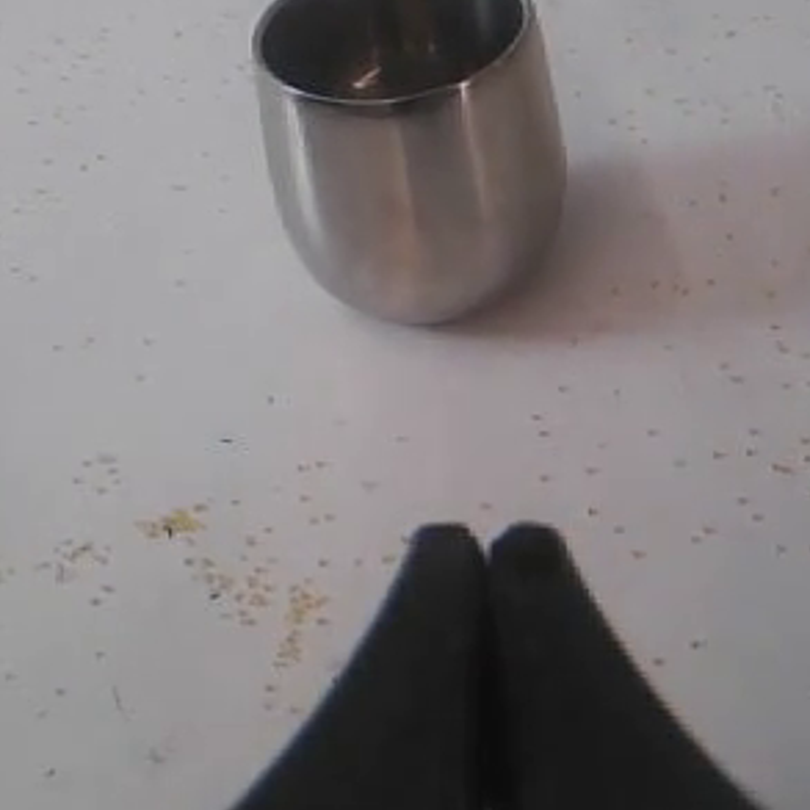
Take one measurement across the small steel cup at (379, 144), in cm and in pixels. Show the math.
True size ≈ 7.1 cm
Edge pixels: (269, 167), (553, 109)
Size in pixels = sqrt((553 - 269)^2 + (167 - 109)^2) = 290 px
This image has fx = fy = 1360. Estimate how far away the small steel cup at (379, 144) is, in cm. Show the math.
Depth = focal length * true size / size in pixels = 1360 * 7.1 / 290 = 33.3 cm
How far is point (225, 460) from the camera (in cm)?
32.7
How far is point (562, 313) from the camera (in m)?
0.350
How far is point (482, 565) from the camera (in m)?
0.107
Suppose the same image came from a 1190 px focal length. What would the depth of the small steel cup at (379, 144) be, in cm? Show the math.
Depth = focal length * true size / size in pixels = 1190 * 7.1 / 290 = 29.1 cm
